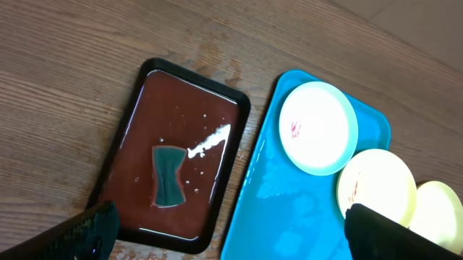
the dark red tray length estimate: 0.286 metres
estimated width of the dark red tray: 0.197 metres
